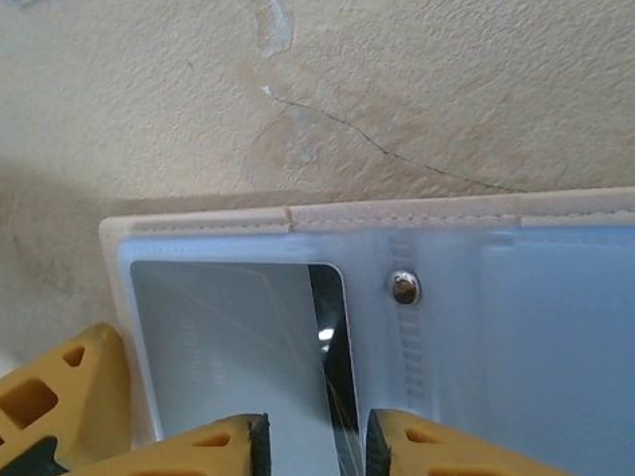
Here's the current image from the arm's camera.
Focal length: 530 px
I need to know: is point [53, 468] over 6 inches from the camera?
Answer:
nope
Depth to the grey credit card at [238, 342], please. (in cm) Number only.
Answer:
12.1
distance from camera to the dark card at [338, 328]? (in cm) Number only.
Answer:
10.7
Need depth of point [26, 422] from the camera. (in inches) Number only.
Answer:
4.6
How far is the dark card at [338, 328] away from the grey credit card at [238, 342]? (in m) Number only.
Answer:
0.027
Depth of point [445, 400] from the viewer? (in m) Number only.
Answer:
0.098
